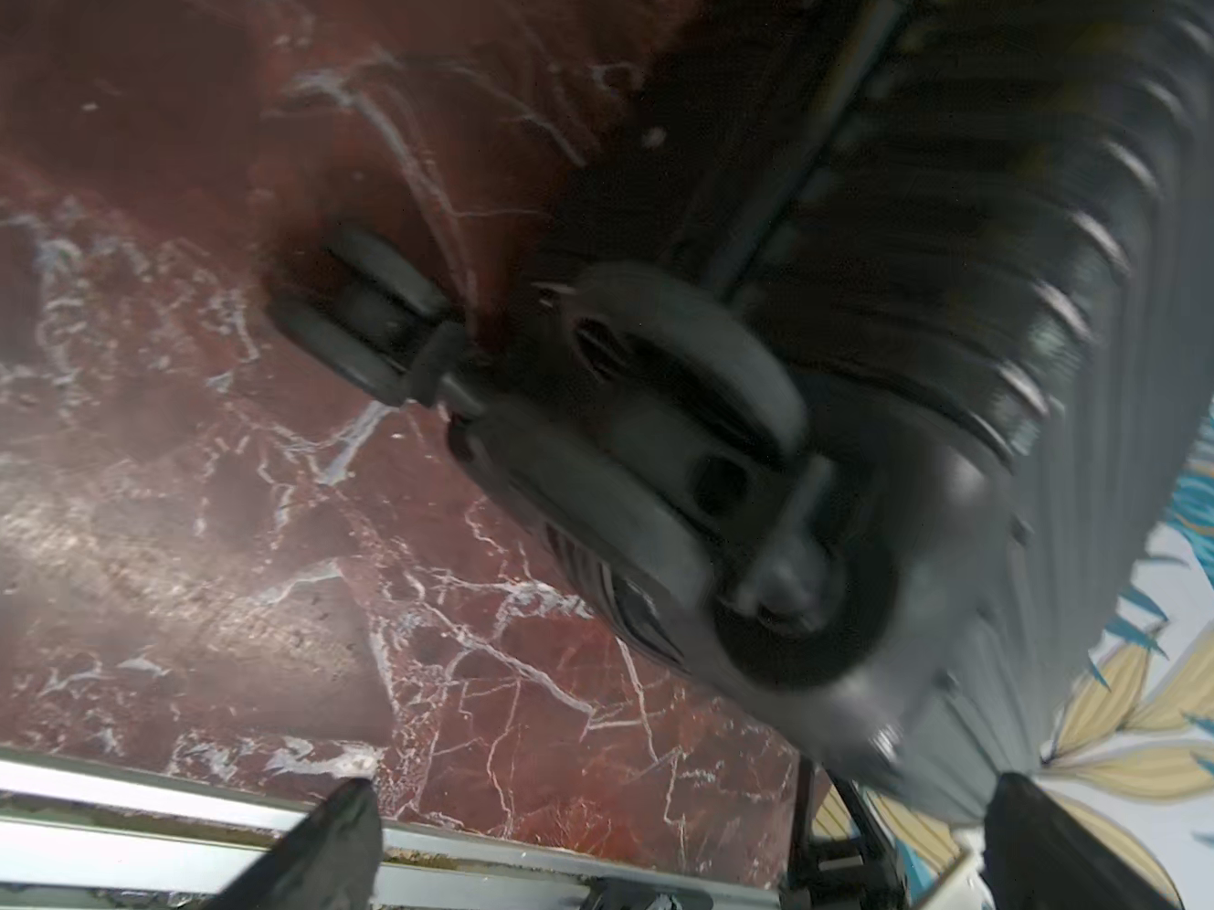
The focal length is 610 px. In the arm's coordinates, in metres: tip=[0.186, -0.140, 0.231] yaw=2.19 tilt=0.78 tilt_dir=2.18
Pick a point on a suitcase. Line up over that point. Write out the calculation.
Suitcase: at (881, 301)
Where the gripper would land: (282, 397)
Error right in the picture: about 0.095 m
Error up in the picture: about 0.050 m
Picture right, in the arm's axes = (cos(yaw), sin(yaw)) = (cos(2.19), sin(2.19)) = (-0.580, 0.814)
Picture up, in the arm's axes = (-sin(yaw), cos(yaw)) = (-0.814, -0.580)
Move = error right * picture right + error up * picture up = 0.095 * (-0.580, 0.814) + 0.050 * (-0.814, -0.580) = (-0.096, 0.048) m
Goal = tip + move = (0.186, -0.140) + (-0.096, 0.048) = (0.090, -0.092) m
Length of the move = sqrt((-0.096)^2 + 0.048^2) = 0.107 m
Lined up before moving (within 0.02 m)? 0.107 >= 0.02, so no
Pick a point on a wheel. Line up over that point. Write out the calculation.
Wheel: at (650, 331)
Where the gripper would land: (282, 397)
Error right in the picture: about 0.024 m
Error up in the picture: about 0.058 m
Picture right, in the arm's axes = (cos(yaw), sin(yaw)) = (cos(2.19), sin(2.19)) = (-0.580, 0.814)
Picture up, in the arm's axes = (-sin(yaw), cos(yaw)) = (-0.814, -0.580)
Move = error right * picture right + error up * picture up = 0.024 * (-0.580, 0.814) + 0.058 * (-0.814, -0.580) = (-0.061, -0.014) m
Goal = tip + move = (0.186, -0.140) + (-0.061, -0.014) = (0.125, -0.154) m
Length of the move = sqrt((-0.061)^2 + (-0.014)^2) = 0.063 m
Lined up before moving (within 0.02 m)? 0.063 >= 0.02, so no
